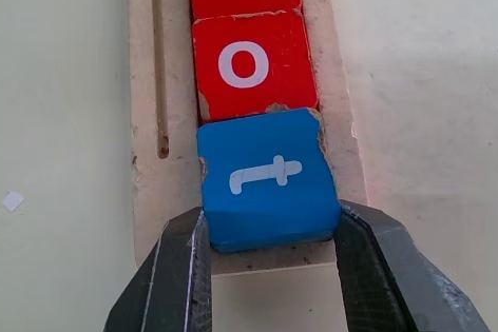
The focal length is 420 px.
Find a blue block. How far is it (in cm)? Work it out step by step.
Location: (268, 190)
Edges: (258, 114), (277, 245)
Size in pixels = √((277 − 258)² + (245 − 114)²) = 132 px
True size ≈ 3.2 cm
Depth = focal length × true size ÷ size in pixels = 420 × 3.2 ÷ 132 = 10.2 cm
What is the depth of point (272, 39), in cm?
11.1
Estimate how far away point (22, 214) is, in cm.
11.9
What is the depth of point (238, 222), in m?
0.095
